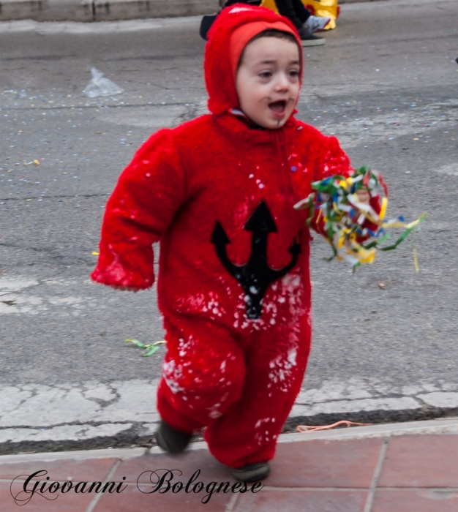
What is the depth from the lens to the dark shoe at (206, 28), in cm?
1357.8
